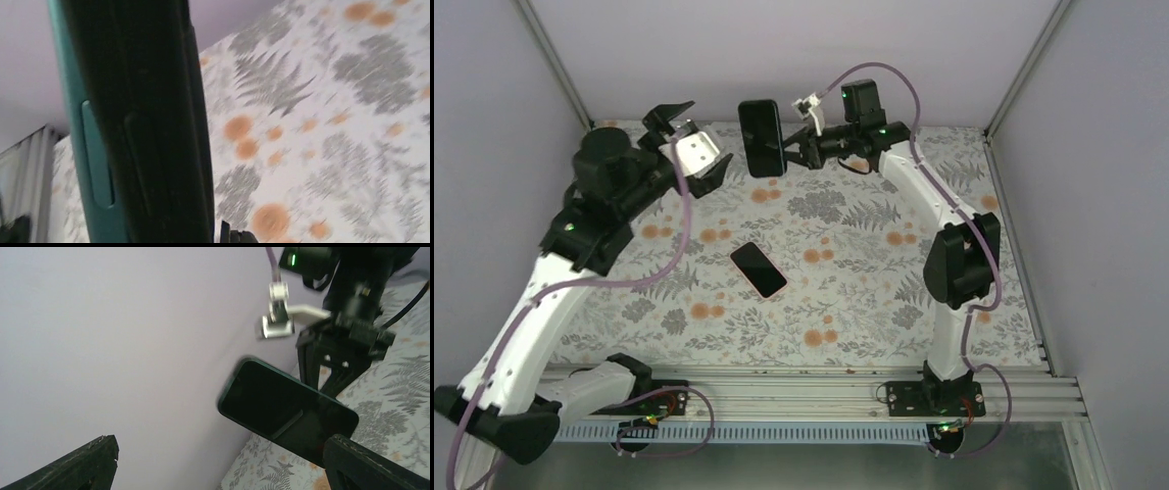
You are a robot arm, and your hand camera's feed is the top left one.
[INFO] the surface at 232,20 depth (from camera): 694mm
[INFO] the surface at 293,200 depth (from camera): 406mm
[INFO] the surface at 239,191 depth (from camera): 445mm
[INFO] the case @ 129,108 depth (from camera): 44mm
[INFO] the surface at 232,135 depth (from camera): 505mm
[INFO] the surface at 413,8 depth (from camera): 491mm
[INFO] the surface at 275,61 range from camera: 553mm
